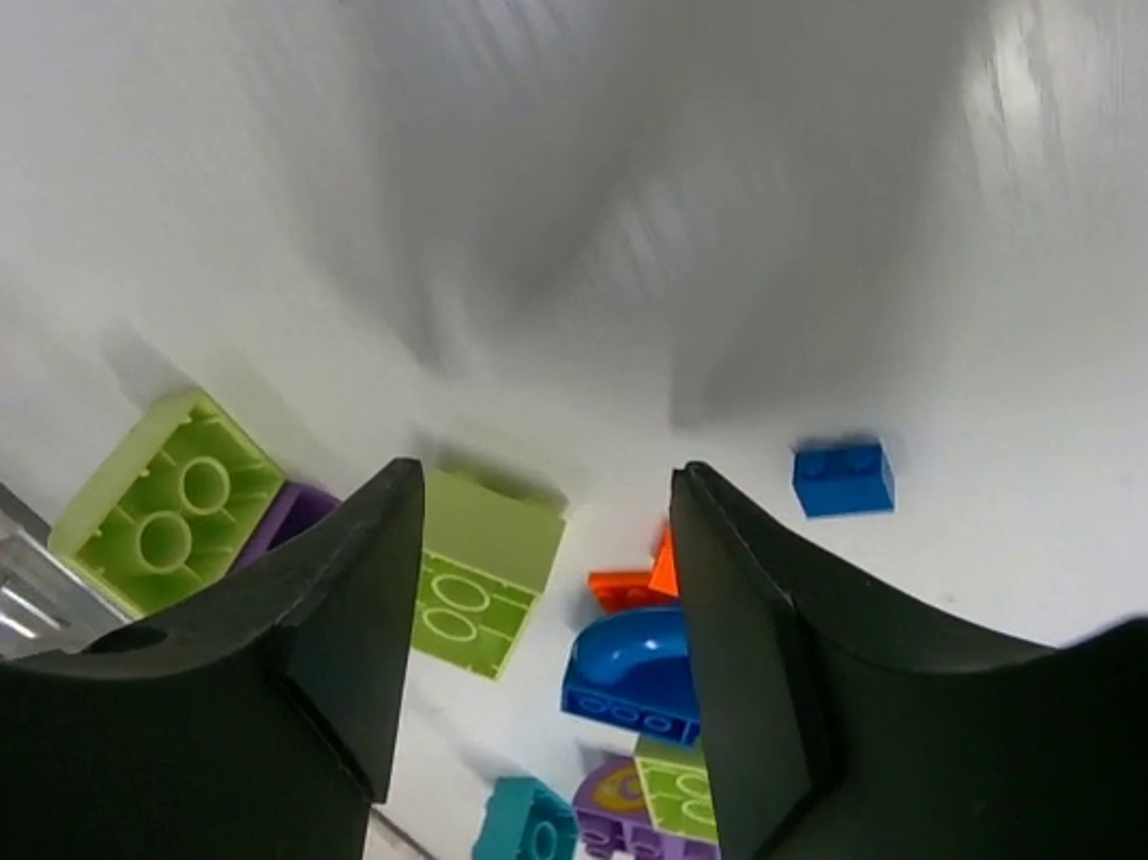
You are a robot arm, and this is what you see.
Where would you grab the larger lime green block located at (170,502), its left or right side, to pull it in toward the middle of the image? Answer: right
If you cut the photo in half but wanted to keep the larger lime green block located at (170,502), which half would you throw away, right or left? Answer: right
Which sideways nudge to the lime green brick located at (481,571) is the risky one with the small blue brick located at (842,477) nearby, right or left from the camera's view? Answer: right
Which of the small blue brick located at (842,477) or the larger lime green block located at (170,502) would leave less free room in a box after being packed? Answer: the larger lime green block
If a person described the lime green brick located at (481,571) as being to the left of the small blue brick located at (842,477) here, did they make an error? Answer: no
